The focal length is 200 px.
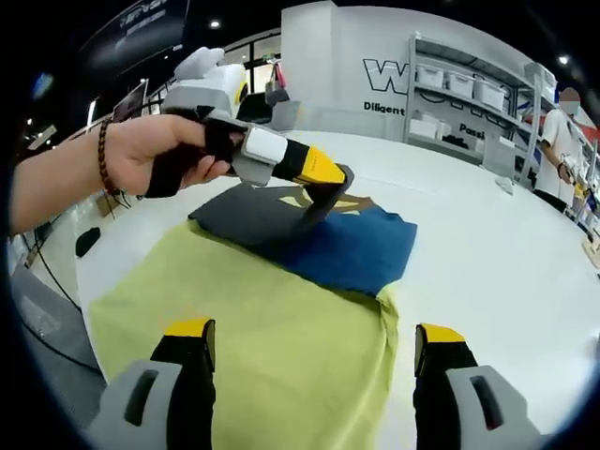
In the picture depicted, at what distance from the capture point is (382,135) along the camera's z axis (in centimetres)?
96.3

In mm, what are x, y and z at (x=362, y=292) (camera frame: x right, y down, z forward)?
(51, 58, 187)

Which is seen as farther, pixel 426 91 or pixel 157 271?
pixel 426 91

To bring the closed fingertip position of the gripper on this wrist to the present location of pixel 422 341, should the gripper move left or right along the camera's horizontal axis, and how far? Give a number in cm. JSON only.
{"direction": "right", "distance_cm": 4.5}

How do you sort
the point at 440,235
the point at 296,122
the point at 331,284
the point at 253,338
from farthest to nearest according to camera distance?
the point at 296,122
the point at 440,235
the point at 331,284
the point at 253,338

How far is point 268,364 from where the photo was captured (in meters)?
0.131

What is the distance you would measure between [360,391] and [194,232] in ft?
0.964

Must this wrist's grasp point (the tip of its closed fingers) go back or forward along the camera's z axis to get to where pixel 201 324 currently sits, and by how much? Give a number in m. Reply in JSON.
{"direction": "back", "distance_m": 0.039}

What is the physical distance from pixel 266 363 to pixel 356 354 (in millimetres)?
73

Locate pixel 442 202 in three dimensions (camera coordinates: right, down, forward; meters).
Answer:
(0.275, -0.069, 0.349)

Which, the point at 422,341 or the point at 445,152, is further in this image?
the point at 445,152

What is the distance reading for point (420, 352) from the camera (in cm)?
7.6

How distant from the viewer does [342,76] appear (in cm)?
189.8

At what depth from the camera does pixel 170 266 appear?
21.2 centimetres

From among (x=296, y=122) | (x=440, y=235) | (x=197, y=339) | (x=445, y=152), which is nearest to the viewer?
(x=197, y=339)

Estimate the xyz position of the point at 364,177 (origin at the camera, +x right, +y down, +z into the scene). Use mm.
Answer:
(121, -131, 431)

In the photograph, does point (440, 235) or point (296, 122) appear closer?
point (440, 235)

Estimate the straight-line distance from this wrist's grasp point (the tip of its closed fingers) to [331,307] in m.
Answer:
0.051

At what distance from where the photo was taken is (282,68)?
1.912 metres

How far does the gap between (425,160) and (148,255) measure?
2.722ft

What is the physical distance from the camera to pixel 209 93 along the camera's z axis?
10.6 cm

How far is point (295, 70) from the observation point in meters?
1.899

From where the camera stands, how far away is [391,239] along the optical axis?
237 millimetres

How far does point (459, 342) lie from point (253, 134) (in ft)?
0.569

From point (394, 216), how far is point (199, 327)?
11.06 inches

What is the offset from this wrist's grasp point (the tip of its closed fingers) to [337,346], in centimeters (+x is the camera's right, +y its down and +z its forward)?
(1.0, 3.7, 1.7)

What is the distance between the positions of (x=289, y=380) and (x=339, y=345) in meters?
0.051
